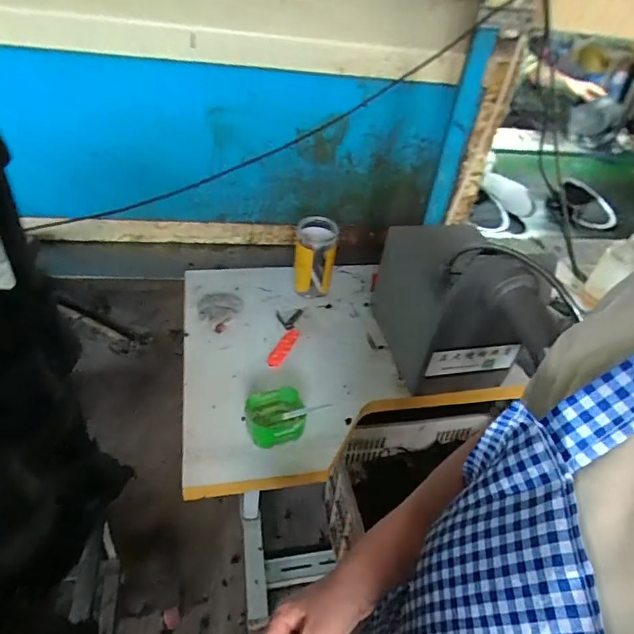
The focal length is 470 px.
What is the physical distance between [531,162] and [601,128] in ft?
1.710

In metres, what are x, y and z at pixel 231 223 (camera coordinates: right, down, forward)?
(-0.242, -0.264, 1.328)

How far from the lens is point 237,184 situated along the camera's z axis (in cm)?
118.3

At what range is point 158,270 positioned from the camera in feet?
4.302

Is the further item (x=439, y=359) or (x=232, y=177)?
(x=232, y=177)

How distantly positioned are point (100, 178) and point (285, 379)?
101.1cm

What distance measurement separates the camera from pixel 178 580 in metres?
1.359

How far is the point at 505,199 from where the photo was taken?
1938 millimetres

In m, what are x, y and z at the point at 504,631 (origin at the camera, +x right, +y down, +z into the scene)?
(0.083, 0.139, 0.208)

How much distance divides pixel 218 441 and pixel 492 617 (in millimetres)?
637

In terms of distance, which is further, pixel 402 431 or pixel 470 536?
pixel 402 431

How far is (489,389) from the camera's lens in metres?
0.945

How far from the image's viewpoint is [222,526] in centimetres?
151.0

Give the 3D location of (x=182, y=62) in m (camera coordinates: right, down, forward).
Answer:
(-0.307, -0.582, 1.077)

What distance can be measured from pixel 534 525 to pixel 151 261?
1.245m

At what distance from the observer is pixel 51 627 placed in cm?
50.7

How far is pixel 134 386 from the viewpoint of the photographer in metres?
1.923

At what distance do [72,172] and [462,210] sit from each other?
3.870ft

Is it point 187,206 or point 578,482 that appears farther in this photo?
point 187,206

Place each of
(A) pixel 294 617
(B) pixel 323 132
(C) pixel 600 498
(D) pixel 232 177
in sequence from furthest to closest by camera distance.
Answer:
(D) pixel 232 177 > (B) pixel 323 132 > (A) pixel 294 617 > (C) pixel 600 498

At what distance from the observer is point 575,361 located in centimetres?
26.4

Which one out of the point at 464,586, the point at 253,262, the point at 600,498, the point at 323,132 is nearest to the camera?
the point at 600,498

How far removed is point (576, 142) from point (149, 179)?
6.986 feet
